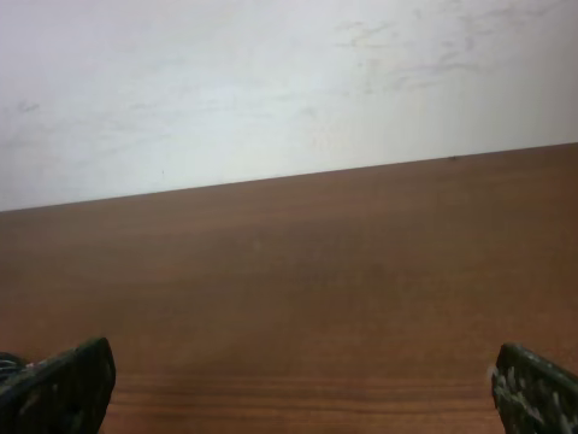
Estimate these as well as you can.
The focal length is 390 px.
1. Less than 890 mm between the lens and pixel (155, 285)?
A. No B. Yes
B.
2. How far is pixel (130, 21) from where the picture was taken?
A. 558 mm B. 1267 mm C. 841 mm D. 1910 mm
A.
3. Depth reading at pixel (472, 113)?
A. 555 mm B. 309 mm
A.
4. Which would the camera see as farther away: pixel (489, 92) or pixel (29, 154)?
A. pixel (29, 154) B. pixel (489, 92)
A.
5. So how far away from us is pixel (566, 84) in this picture?
A. 518 mm B. 310 mm C. 866 mm
A.
6. What's the camera's distance to pixel (140, 342)?
A. 366 mm B. 247 mm
A.
